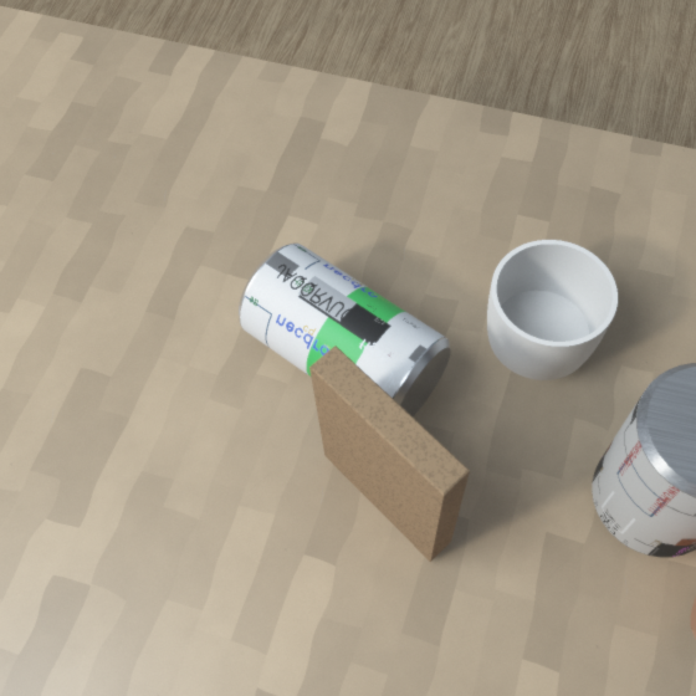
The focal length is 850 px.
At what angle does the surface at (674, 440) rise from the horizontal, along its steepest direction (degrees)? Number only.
0
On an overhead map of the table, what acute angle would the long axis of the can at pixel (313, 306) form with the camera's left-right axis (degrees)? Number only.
38
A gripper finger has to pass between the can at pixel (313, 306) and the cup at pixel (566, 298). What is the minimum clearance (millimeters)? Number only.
31
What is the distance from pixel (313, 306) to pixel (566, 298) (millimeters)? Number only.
180
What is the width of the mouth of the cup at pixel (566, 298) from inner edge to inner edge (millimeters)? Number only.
69
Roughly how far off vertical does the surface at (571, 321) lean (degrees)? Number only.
90
